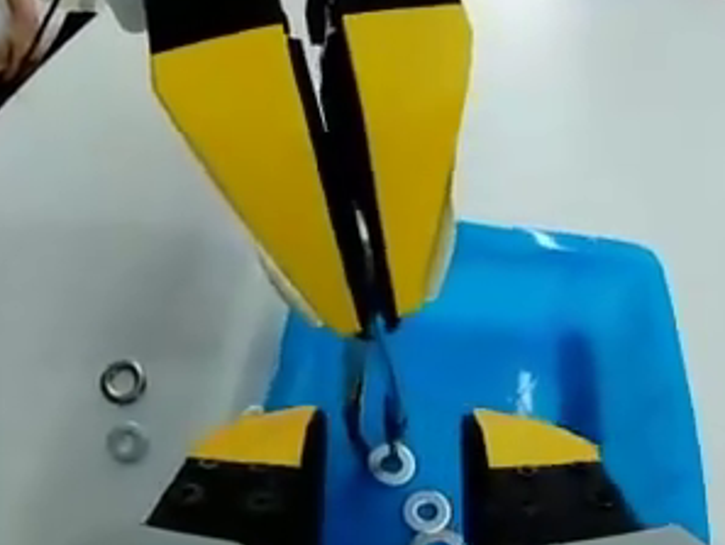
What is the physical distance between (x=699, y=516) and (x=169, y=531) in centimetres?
12.8

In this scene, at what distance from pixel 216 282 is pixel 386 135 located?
0.526ft

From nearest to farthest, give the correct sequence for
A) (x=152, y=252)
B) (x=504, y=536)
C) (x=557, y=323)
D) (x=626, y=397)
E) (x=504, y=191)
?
(x=504, y=536)
(x=626, y=397)
(x=557, y=323)
(x=152, y=252)
(x=504, y=191)

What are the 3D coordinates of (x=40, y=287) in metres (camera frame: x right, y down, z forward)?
(-0.150, 0.013, 0.207)

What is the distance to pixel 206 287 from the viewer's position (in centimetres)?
21.4

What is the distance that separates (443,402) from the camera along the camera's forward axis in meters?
0.185

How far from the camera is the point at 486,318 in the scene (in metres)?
0.198

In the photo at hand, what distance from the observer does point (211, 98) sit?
0.067m

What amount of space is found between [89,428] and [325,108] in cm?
16.1

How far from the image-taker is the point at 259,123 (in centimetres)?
6.8

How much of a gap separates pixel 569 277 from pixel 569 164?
11.9cm

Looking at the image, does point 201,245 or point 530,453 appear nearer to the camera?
point 530,453

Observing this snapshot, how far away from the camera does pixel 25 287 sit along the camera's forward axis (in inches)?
8.10

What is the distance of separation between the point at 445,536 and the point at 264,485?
0.302 feet

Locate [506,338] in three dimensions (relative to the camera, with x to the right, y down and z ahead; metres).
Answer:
(0.056, 0.027, 0.199)

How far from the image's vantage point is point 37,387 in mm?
178

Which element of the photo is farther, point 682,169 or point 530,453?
point 682,169

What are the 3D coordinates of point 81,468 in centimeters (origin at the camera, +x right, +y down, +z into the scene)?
(-10.3, 7.6, 16.2)

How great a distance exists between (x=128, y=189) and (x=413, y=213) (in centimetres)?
21.8

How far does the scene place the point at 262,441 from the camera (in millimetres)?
100

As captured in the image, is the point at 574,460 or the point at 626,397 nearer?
the point at 574,460

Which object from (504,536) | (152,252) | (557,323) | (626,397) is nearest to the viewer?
(504,536)

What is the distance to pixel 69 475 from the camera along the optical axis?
15.9cm
